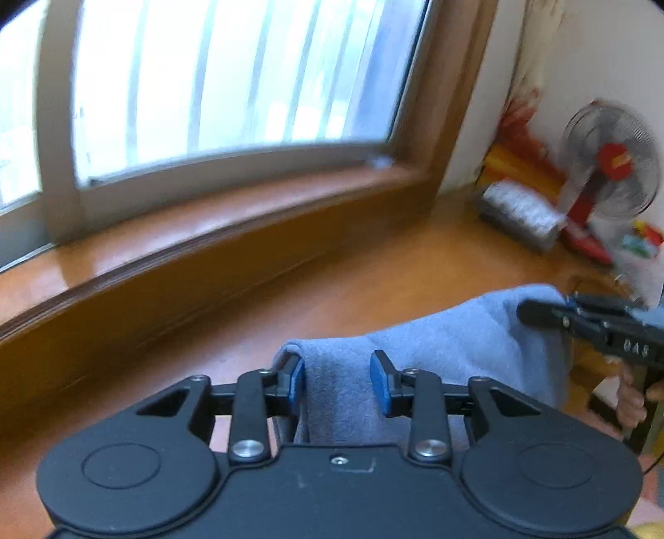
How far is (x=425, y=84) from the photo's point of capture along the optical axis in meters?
0.55

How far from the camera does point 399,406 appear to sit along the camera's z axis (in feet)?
0.29

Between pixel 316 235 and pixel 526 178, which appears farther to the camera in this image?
pixel 526 178

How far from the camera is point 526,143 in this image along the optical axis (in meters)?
0.98

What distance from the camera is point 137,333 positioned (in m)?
0.26

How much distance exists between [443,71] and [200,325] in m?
0.64

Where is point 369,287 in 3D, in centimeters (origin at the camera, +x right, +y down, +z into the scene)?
(4.6, 1.3, 44.6)

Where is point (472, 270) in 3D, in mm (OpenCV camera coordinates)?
(259, -17, 559)

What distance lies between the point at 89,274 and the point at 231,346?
0.543 ft

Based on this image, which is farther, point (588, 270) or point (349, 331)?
point (588, 270)

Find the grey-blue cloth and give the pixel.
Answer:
(449, 344)

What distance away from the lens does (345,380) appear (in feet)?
0.41

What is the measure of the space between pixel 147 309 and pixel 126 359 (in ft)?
0.20

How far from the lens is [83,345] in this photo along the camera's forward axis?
20.8cm

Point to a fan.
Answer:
[610,161]

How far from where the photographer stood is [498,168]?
106.1 cm

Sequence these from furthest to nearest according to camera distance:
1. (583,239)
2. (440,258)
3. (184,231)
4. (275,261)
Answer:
(583,239) → (440,258) → (275,261) → (184,231)

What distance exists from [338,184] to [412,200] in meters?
0.24

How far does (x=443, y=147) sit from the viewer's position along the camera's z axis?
0.63m

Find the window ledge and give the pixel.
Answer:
[174,231]
